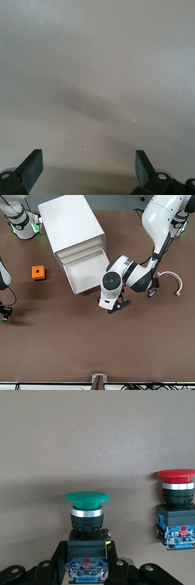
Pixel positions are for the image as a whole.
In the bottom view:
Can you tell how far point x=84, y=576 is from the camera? About 5.5in
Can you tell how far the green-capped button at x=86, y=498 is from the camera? About 5.4in
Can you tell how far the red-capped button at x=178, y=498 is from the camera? About 6.2in
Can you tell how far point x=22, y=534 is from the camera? About 7.3in
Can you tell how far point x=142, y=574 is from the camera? About 4.1in
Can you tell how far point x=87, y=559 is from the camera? About 5.5in
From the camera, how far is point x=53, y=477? About 7.1in
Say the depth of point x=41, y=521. About 7.3in
